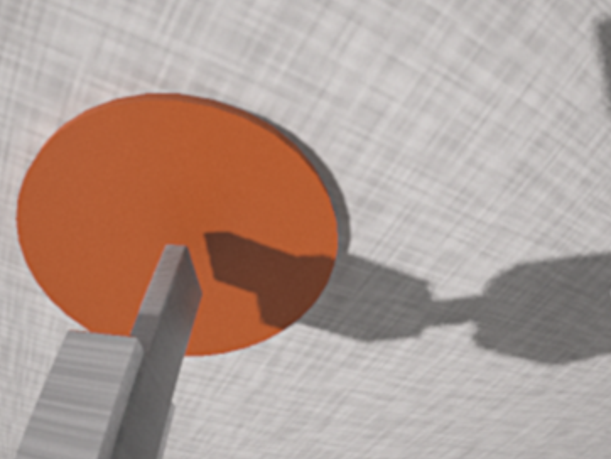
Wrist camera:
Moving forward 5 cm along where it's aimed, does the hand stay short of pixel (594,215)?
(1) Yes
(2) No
2
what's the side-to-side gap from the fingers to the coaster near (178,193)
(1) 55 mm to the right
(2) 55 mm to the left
2
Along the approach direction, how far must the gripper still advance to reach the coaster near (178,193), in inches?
0.4 in
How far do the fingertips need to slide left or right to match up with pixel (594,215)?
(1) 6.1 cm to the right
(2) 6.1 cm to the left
1
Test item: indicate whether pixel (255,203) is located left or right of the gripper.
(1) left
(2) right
1
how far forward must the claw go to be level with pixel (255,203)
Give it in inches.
0.5 in
